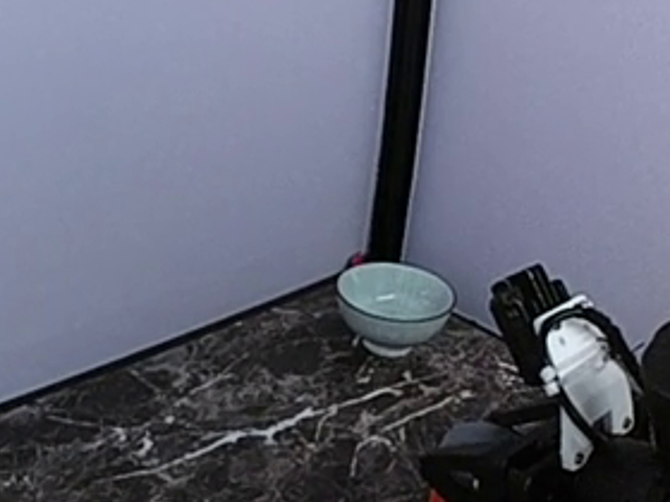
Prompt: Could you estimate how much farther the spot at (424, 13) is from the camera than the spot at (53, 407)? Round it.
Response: 23 cm

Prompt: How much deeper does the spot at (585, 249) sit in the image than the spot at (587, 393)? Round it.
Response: 44 cm

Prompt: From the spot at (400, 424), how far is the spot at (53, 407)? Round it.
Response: 29 cm

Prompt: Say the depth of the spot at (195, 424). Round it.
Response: 64 cm

